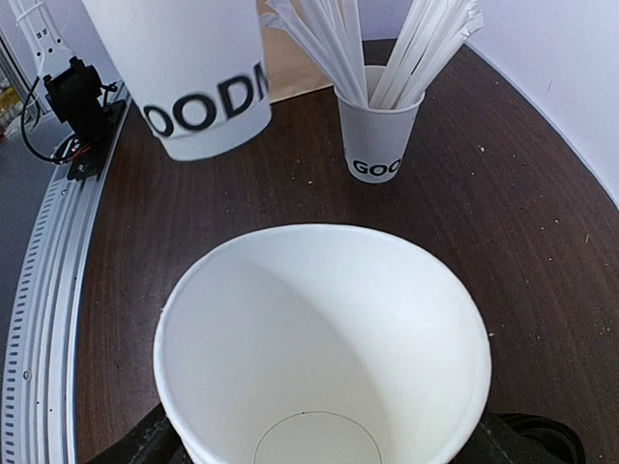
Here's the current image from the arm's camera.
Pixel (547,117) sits 456 mm from the camera.
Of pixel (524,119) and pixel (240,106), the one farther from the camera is pixel (524,119).
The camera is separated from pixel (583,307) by 260 mm.
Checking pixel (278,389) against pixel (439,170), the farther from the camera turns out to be pixel (439,170).
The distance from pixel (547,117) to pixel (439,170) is 303 mm.
